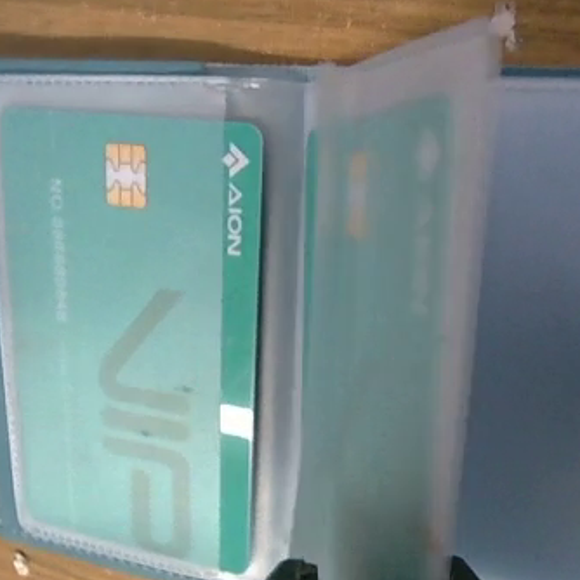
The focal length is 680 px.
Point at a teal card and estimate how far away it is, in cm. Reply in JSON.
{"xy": [129, 230], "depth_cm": 12.1}
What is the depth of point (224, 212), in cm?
11.5
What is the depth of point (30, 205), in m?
0.127
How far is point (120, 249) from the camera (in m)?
0.123
